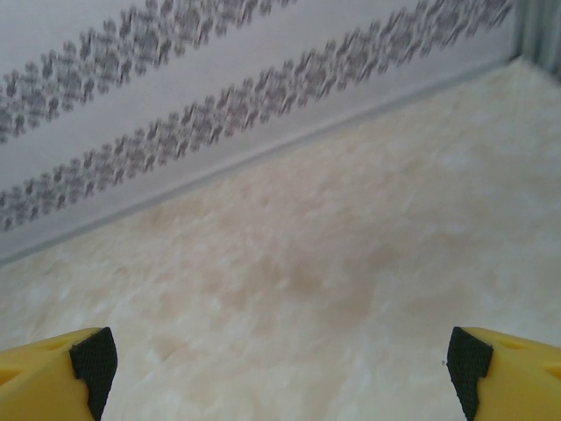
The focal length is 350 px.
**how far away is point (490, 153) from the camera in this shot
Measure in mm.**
368 mm

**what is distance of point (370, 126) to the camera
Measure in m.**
0.473 m

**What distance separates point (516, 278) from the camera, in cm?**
27.9 cm

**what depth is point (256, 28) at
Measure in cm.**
42.2 cm

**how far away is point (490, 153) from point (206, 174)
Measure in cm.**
39.0 cm

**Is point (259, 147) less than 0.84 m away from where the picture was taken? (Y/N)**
Y

